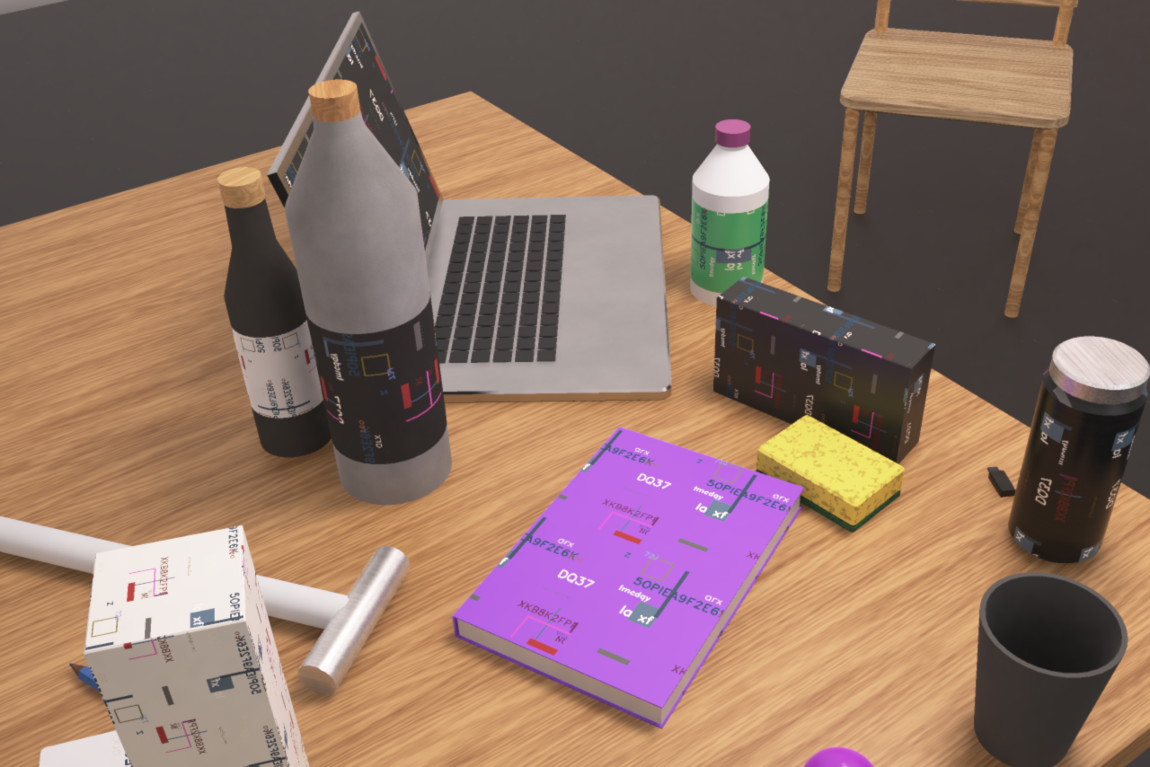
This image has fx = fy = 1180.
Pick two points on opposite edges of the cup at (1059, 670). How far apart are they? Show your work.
Physical span ~ 7.0 cm
Edge pixels: (977, 667), (1112, 673)
Span in the image = sqrt((1112 - 977)**2 + (673 - 667)**2) = 135 px
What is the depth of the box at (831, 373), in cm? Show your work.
Physical span ~ 17.2 cm
Edge pixels: (715, 332), (923, 406)
Span in the image = sqrt((923 - 715)**2 + (406 - 332)**2) = 221 px
Distance from the camera = focal length * physical span / span in the image = 1180 * 17.2 / 221 = 91.8 cm
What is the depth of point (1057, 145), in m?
3.202
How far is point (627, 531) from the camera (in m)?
0.829
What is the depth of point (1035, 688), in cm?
63.2
